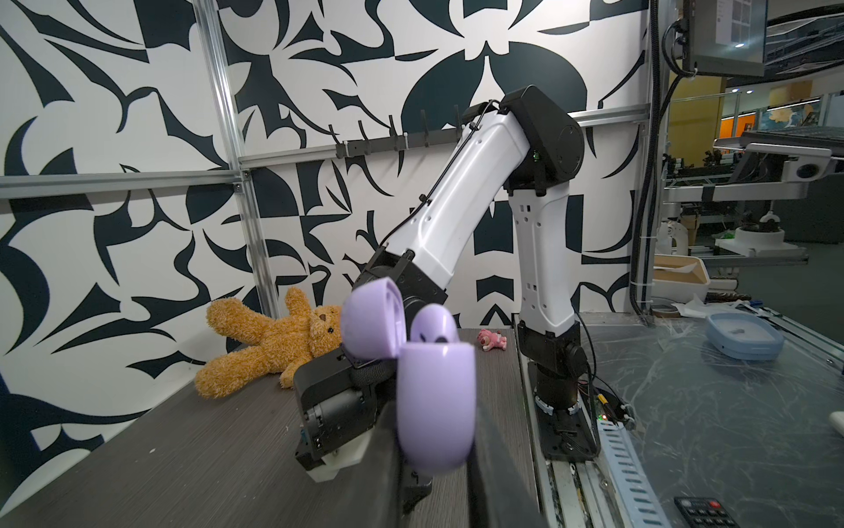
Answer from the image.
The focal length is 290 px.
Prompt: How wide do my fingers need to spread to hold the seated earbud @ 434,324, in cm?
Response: About 1.1 centimeters.

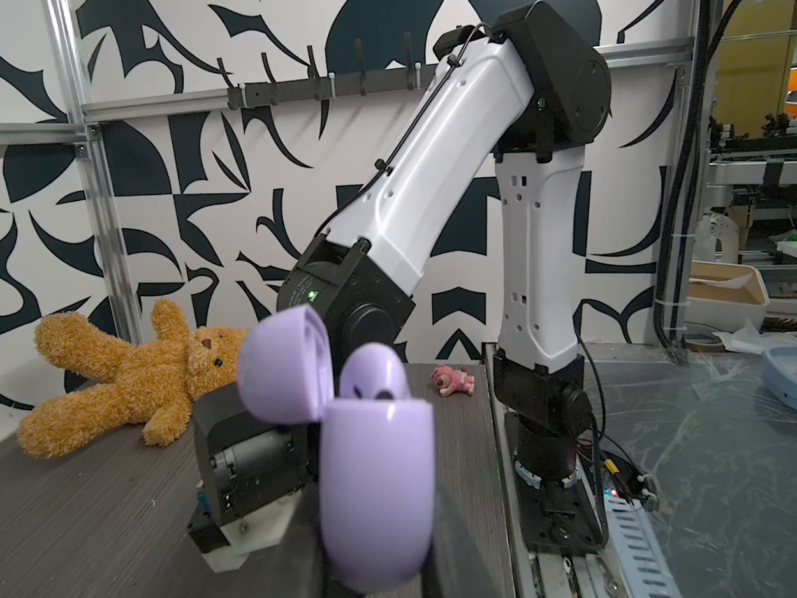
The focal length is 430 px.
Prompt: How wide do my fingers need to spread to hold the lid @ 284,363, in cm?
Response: About 1.7 centimeters.

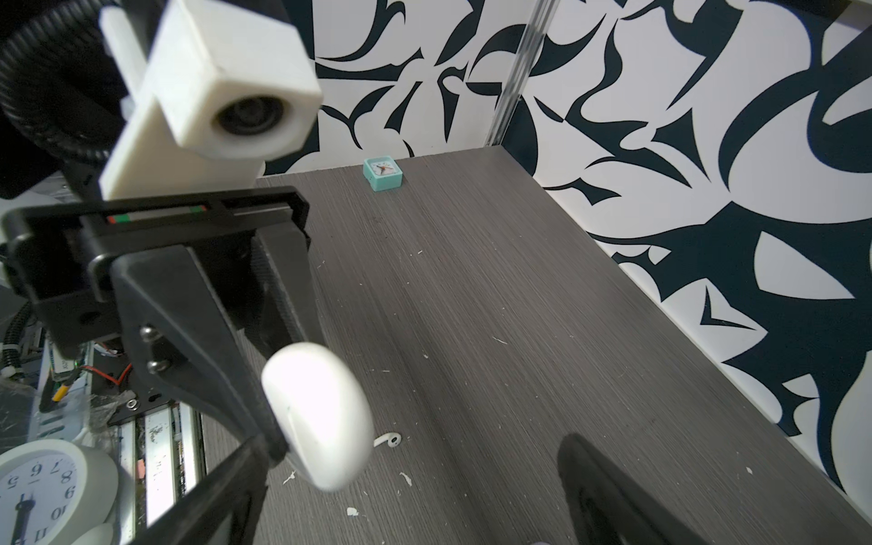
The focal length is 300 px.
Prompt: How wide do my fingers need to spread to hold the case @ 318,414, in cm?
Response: About 2.9 centimeters.

